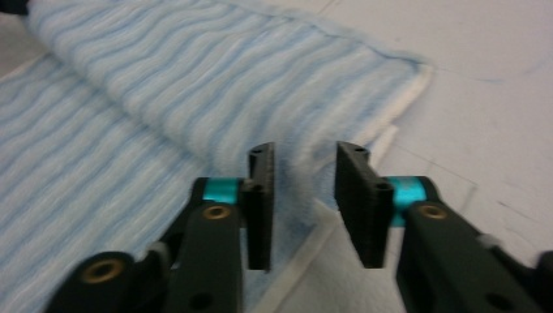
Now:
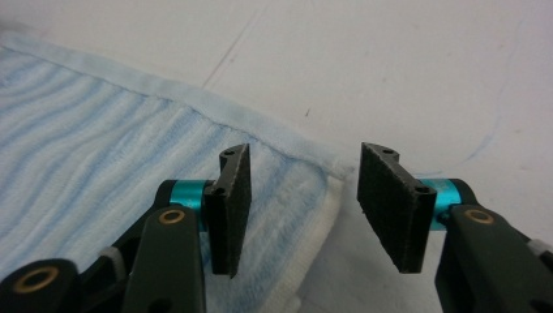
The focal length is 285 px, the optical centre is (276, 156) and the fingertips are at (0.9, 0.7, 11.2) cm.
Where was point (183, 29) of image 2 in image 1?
out of view
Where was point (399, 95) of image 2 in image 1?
[472, 33]
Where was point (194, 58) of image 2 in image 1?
out of view
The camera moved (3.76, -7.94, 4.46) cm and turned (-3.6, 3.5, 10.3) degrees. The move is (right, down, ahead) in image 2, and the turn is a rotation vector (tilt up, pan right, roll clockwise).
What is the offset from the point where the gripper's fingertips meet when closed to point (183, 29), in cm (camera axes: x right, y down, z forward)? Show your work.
In image 1: out of view, so can't triangulate
Estimated depth ≈ 17.7 cm
Right of the camera = (x - centre x) * depth / focal length = (183 - 276) * 17.7 / 285 = -5.8 cm
Down from the camera = (y - centre y) * depth / focal length = (29 - 156) * 17.7 / 285 = -7.9 cm
Offset = (right, down, depth) - fingertips = (-5.8, -7.9, 17.7) - (0.9, 0.7, 11.2) = (-6.7, -8.6, 6.5) cm
If I closed now, would that point be between the fingertips? no
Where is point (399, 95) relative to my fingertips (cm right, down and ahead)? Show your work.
In image 1: (472, 33)
Lens distortion: small
Without the rotation = (472, 33) rotated by (3.6, -3.5, -10.3) degrees = (427, -16)
Shift in y = -16 - 95 = -111 px
Pixels from centre = -16 - 156 = -172 px
Depth = (focal length * move down - pixels from centre * move ahead) / shift = (285 * (-7.94) - (-172) * 4.46) / (-111) = (-2262.9 - (-767.12)) / (-111) = -1495.78 / (-111) = 13.5 cm
Right of the camera = (x - centre x) * depth / focal length = (399 - 276) * 13.5 / 285 = 5.8 cm
Down from the camera = (y - centre y) * depth / focal length = (95 - 156) * 13.5 / 285 = -2.9 cm
Offset = (right, down, depth) - fingertips = (5.8, -2.9, 13.5) - (0.9, 0.7, 11.2) = (4.9, -3.6, 2.3) cm
If I closed now, would that point be between the fingertips? no
